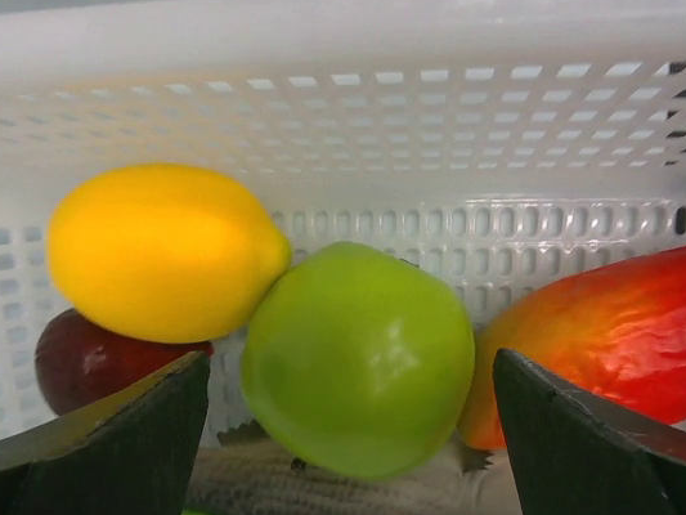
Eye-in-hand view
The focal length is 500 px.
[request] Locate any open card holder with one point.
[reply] Not visible.
[request] Point to a green fruit.
[reply] [359, 353]
[request] Point to the basket.
[reply] [456, 121]
